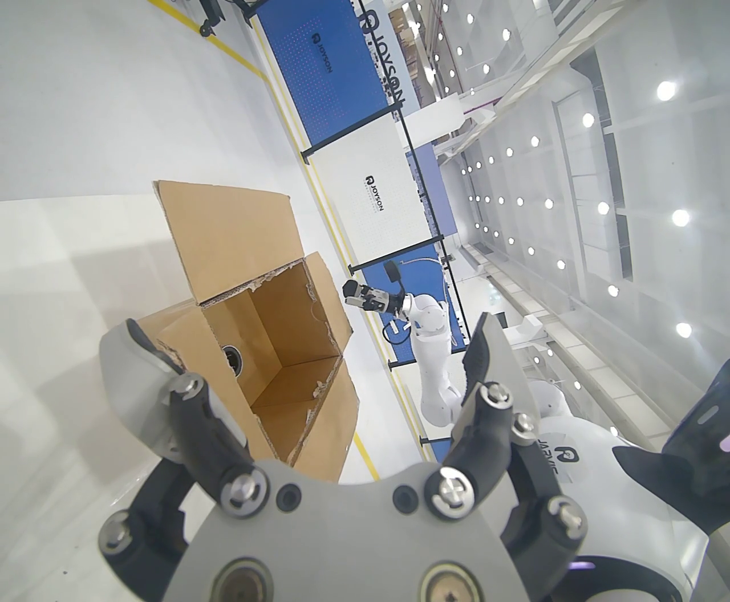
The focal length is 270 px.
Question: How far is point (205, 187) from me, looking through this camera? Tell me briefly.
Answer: Somewhere near 0.29m.

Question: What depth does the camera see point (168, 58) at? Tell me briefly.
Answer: Looks like 1.43m.

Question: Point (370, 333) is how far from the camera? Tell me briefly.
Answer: Close to 3.56m.

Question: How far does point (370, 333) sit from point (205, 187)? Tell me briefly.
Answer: ~3.33m

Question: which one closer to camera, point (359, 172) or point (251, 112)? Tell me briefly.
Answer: Point (251, 112).

